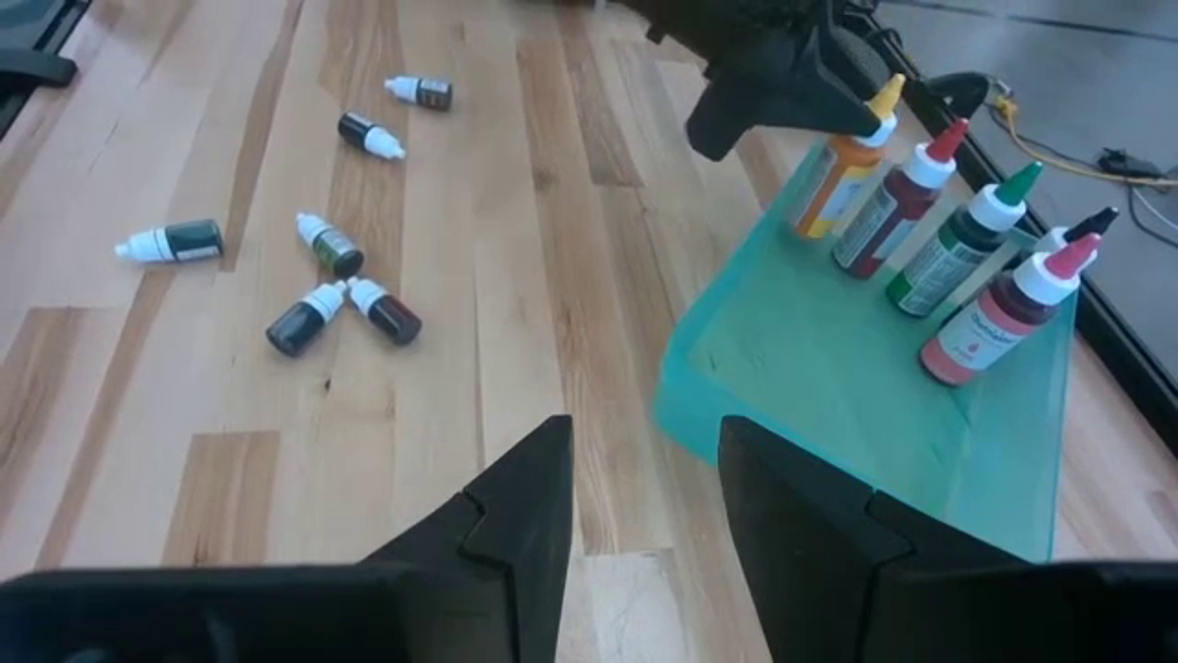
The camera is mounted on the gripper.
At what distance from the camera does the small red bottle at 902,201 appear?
Depth: 0.378 m.
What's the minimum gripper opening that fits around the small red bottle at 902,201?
It's about 0.031 m across.
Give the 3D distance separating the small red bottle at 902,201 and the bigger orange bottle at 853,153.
0.049 m or so.
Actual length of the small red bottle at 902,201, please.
Approximately 0.116 m.
